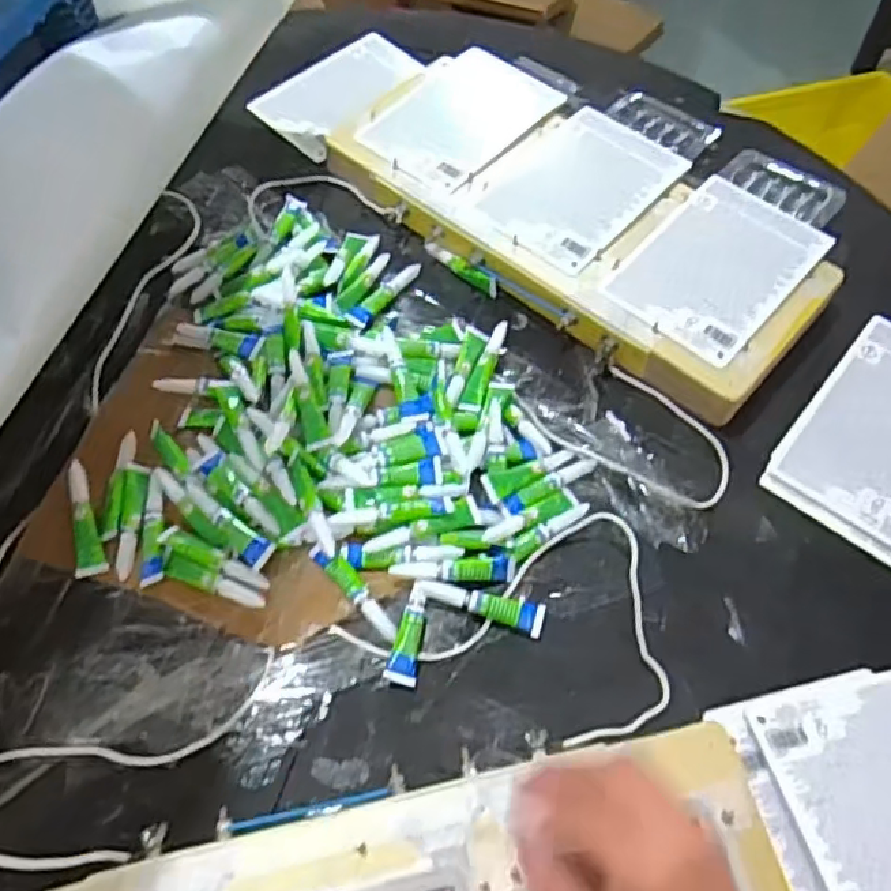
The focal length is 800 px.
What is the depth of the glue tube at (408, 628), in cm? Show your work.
Edge pixels: (415, 582), (399, 686)
Actual size ≈ 6.8 cm
Size in the image = √((415 − 399)² + (686 − 582)²) = 105 px
Depth = focal length × actual size / size in the image = 800 × 6.8 / 105 = 51.8 cm
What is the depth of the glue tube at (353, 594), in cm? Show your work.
Edge pixels: (314, 545), (395, 637)
Actual size ≈ 8.0 cm
Size in the image = √((395 − 314)² + (637 − 545)²) = 123 px
Depth = focal length × actual size / size in the image = 800 × 8.0 / 123 = 52.0 cm
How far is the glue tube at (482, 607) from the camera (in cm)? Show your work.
Edge pixels: (417, 582), (543, 623)
Actual size ≈ 8.7 cm
Size in the image = √((543 − 417)² + (623 − 582)²) = 133 px
Depth = focal length × actual size / size in the image = 800 × 8.7 / 133 = 52.3 cm
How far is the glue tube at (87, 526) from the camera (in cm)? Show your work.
Edge pixels: (71, 461), (99, 575)
Actual size ≈ 8.0 cm
Size in the image = √((99 − 71)² + (575 − 461)²) = 117 px
Depth = focal length × actual size / size in the image = 800 × 8.0 / 117 = 54.7 cm
